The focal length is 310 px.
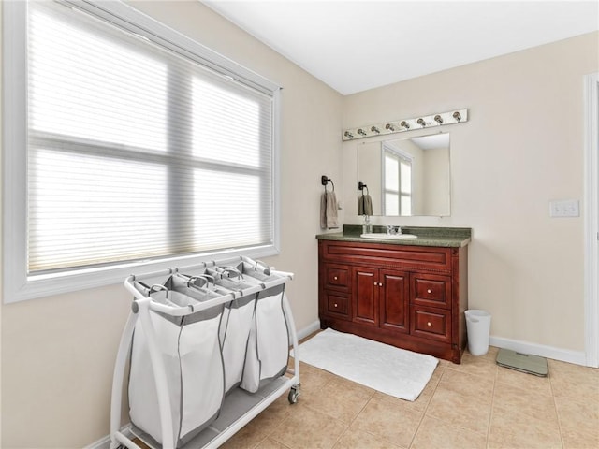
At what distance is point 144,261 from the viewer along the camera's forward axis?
172 centimetres

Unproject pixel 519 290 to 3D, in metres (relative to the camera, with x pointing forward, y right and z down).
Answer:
(2.60, 1.86, 0.56)

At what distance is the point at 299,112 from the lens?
2848mm

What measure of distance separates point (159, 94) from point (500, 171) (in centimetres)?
271

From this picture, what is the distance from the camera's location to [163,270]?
65.0 inches

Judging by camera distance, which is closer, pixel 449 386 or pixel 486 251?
pixel 449 386

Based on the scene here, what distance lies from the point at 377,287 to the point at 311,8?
221 cm

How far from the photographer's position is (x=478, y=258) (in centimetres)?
278

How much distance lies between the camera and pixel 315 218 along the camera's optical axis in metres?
3.10

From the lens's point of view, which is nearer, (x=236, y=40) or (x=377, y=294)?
(x=236, y=40)

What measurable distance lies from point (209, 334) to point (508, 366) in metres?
2.27

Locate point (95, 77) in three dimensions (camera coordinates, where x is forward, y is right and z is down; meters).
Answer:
(1.52, -1.00, -0.72)

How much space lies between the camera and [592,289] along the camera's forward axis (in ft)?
7.65

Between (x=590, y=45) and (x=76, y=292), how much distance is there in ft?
12.2

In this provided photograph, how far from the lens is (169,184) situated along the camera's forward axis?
1847mm

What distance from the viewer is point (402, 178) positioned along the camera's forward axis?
3.16 meters

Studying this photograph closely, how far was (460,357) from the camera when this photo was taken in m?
2.44

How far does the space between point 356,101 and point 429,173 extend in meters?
1.17

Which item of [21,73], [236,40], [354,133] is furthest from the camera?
[354,133]

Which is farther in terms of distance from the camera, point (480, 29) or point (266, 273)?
point (480, 29)

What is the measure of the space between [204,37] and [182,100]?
1.56 ft

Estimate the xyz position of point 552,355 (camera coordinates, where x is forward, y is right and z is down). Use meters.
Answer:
(2.47, 2.02, 1.05)

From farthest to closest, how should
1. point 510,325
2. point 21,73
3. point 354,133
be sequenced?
point 354,133 > point 510,325 > point 21,73
